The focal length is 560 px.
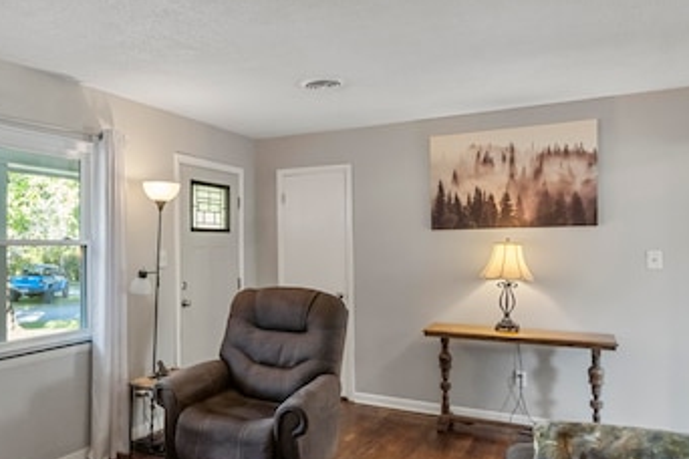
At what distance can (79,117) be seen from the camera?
316cm

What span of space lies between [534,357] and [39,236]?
11.3 feet

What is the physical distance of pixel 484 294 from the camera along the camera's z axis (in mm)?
4450

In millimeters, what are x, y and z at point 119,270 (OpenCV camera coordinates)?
(-1397, 257, 3273)

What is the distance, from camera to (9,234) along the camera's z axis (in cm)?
276

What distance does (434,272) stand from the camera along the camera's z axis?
4572mm

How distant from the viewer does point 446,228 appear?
179 inches

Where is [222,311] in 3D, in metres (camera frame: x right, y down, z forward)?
(-1.04, 0.69, 4.60)

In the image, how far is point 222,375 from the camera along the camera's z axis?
129 inches

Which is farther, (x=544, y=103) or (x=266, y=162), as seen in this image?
(x=266, y=162)

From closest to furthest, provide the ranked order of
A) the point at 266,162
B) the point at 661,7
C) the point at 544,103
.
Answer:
the point at 661,7 → the point at 544,103 → the point at 266,162

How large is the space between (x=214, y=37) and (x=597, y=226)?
9.64 ft

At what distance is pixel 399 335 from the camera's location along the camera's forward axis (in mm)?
4671

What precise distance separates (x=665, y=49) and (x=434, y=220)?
1812 millimetres

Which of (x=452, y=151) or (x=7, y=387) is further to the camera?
(x=452, y=151)

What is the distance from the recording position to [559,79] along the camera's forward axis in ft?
12.2

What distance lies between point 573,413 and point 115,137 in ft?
11.8

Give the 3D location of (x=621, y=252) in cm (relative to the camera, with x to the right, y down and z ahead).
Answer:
(176, 16, 420)

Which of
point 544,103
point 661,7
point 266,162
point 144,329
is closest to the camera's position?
point 661,7

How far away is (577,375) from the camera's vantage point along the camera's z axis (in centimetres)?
425

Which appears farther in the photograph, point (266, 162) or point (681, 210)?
point (266, 162)

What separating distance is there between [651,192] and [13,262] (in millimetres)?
4003

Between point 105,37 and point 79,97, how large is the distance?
34.0 inches
